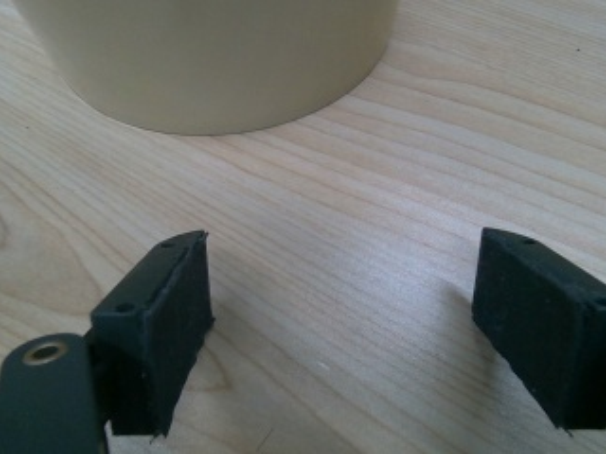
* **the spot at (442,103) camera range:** 14.2 centimeters
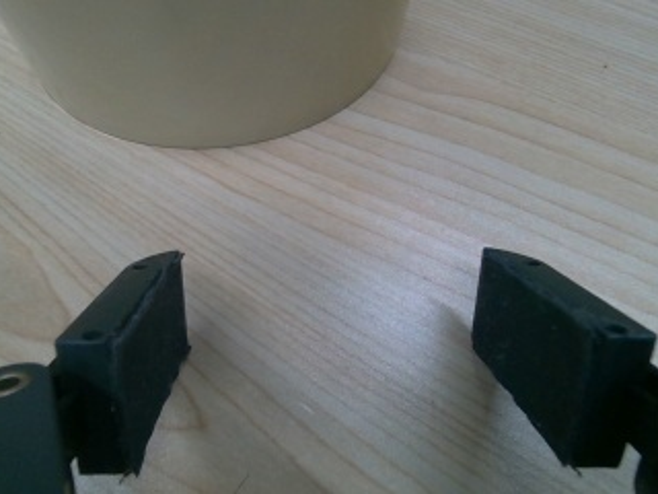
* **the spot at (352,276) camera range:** 11.4 centimeters
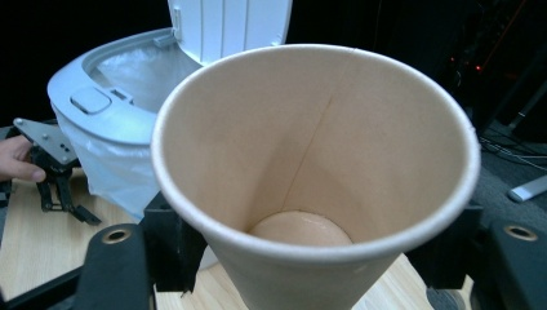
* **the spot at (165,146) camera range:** 6.6 centimeters
